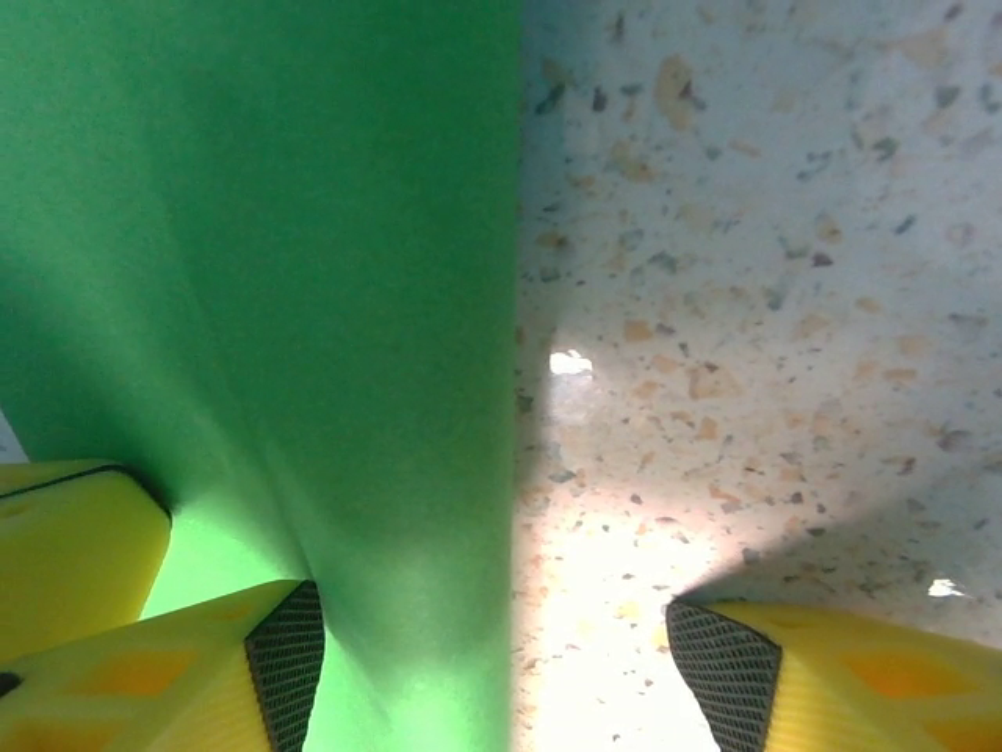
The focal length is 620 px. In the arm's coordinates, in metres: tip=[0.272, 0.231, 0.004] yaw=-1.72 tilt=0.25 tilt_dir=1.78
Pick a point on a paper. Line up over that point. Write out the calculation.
Paper: at (251, 237)
Going straight down, the gripper lands at: (513, 606)
Gap right in the image ≈ -0.029 m
Gap up in the image ≈ 0.056 m
Image right, in the arm's axes = (cos(yaw), sin(yaw)) = (cos(-1.72), sin(-1.72)) = (-0.149, -0.989)
Image up, in the arm's axes = (-sin(yaw), cos(yaw)) = (0.989, -0.149)
Move = gap right × image right + gap up × image up = -0.029 × (-0.149, -0.989) + 0.056 × (0.989, -0.149) = (0.060, 0.020) m
Target = tip + move = (0.272, 0.231) + (0.060, 0.020) = (0.332, 0.251) m
Distance to move = √(0.060² + 0.020²) = 0.063 m
Lined up before moving (within 0.02 m)? 0.063 ≥ 0.02, so no
